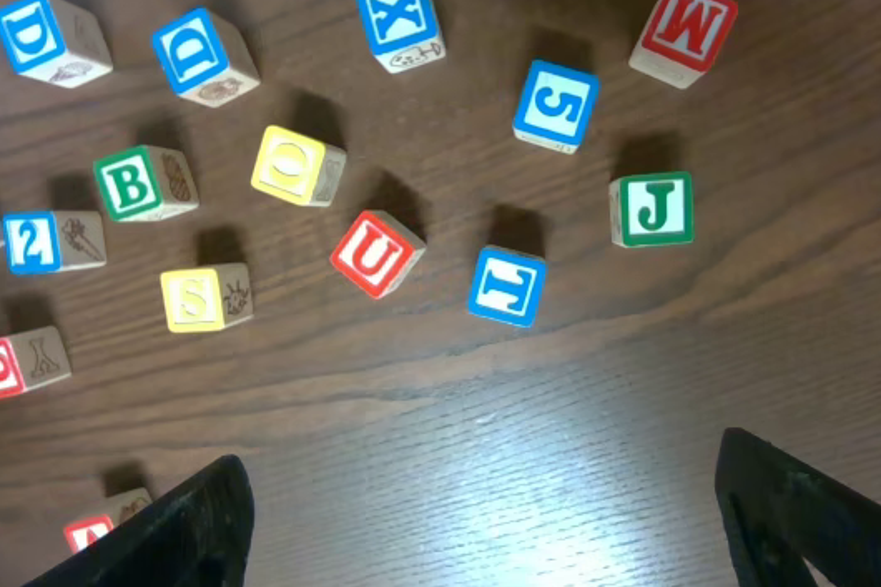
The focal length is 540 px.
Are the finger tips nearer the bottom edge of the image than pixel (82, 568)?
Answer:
No.
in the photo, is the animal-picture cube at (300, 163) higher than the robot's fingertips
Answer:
Yes.
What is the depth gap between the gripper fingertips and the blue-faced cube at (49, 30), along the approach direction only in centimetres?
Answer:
20.6cm.
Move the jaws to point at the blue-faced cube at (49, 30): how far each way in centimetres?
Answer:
Left: 19.8cm, up: 7.9cm.
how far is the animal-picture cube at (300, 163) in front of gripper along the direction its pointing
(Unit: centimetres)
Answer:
17.5cm.
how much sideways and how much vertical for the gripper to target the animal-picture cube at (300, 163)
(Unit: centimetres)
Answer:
Left: 7.7cm, up: 2.2cm.
